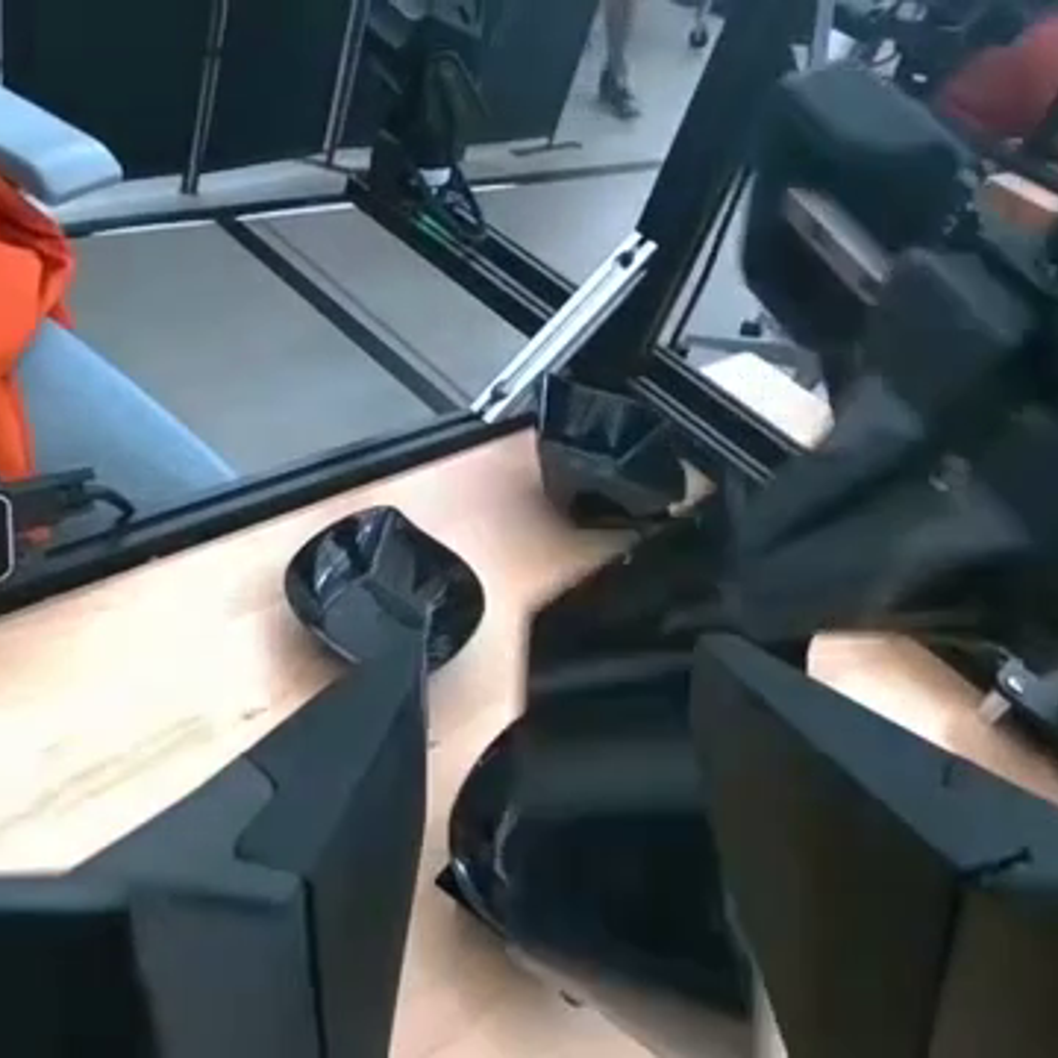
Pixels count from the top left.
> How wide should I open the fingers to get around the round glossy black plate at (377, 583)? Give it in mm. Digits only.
88
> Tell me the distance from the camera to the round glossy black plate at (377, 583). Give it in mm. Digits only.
492
